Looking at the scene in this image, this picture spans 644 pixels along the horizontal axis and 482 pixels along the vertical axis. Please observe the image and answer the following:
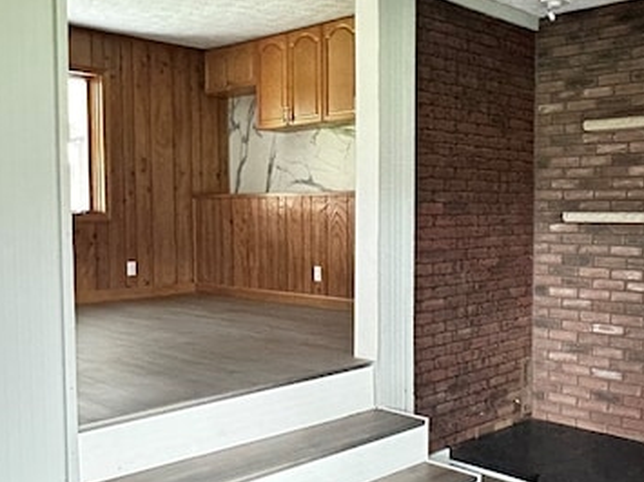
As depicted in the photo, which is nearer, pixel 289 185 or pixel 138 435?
pixel 138 435

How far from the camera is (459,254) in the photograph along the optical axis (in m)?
4.20

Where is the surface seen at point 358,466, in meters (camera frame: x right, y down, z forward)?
(0.16, 1.00, 3.29)

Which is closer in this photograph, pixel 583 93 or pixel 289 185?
pixel 583 93

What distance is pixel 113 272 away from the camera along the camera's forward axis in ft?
21.4

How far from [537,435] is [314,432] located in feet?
5.33

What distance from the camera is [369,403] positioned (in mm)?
3780

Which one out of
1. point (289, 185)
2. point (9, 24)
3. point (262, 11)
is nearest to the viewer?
point (9, 24)

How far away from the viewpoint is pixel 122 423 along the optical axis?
9.68 feet

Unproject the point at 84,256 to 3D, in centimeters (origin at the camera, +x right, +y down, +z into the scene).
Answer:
(-189, 13, 635)

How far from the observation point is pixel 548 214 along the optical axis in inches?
182

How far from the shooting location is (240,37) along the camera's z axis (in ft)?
20.8

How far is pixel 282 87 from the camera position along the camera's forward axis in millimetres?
6133

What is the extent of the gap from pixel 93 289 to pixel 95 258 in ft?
0.86

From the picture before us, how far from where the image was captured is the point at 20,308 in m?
2.69

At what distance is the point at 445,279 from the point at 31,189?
2230 mm

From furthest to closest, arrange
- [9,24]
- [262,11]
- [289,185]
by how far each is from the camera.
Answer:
[289,185] > [262,11] > [9,24]

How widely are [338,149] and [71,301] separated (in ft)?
11.7

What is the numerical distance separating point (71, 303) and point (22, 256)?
0.25 m

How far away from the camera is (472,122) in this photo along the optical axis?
4.26 metres

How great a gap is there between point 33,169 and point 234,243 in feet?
13.2

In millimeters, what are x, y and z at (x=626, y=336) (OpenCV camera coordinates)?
(1816, 569, 4234)
